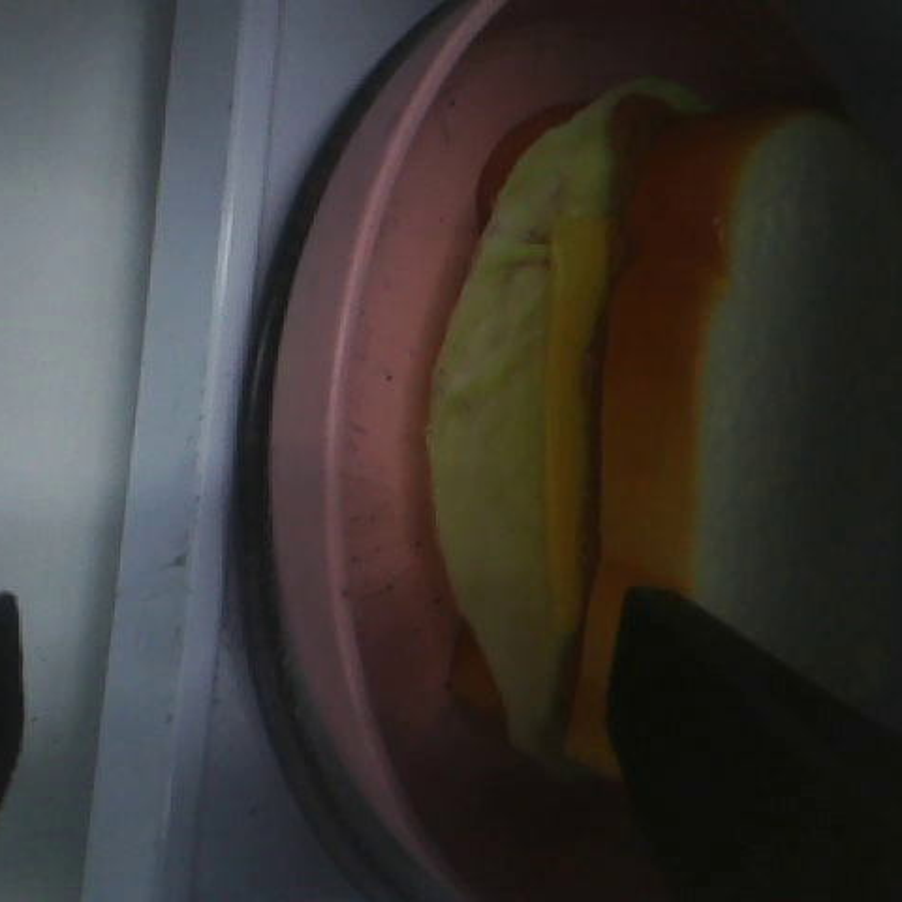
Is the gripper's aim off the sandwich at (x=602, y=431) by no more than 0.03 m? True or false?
false
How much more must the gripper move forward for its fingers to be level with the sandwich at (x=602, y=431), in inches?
2.9
